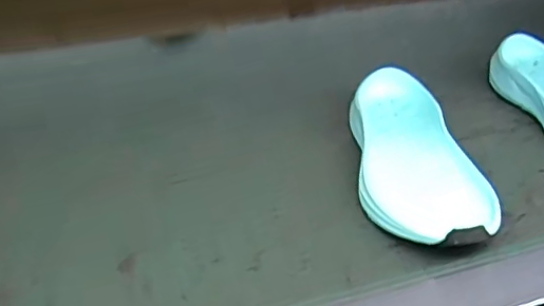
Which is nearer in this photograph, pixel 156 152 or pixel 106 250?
pixel 106 250

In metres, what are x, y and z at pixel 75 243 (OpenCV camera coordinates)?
(-0.126, 0.058, 0.408)

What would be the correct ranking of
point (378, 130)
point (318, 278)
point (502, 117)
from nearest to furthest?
point (318, 278) < point (378, 130) < point (502, 117)

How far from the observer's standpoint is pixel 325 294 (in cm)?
35.4

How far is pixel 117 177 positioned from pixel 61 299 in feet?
0.373

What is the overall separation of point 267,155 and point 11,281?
0.194 metres

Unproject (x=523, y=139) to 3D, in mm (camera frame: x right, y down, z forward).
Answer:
(212, -11, 497)

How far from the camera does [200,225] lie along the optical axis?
410 millimetres

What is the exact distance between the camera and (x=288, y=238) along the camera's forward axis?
1.294 ft

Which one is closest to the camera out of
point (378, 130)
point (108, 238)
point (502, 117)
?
point (108, 238)

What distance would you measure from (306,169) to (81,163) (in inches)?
6.81

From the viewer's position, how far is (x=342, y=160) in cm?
46.3

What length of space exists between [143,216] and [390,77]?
0.753 feet

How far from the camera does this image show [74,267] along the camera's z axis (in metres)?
0.390

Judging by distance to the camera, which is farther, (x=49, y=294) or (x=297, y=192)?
(x=297, y=192)

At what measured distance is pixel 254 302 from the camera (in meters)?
0.354

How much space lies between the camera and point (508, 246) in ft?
1.252

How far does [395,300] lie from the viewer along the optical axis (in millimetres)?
347

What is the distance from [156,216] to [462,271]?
0.204m

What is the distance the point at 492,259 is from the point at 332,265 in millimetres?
101

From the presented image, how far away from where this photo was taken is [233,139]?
1.651ft

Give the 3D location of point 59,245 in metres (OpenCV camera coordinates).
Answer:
(-0.136, 0.059, 0.408)

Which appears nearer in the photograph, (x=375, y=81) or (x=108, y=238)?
(x=108, y=238)
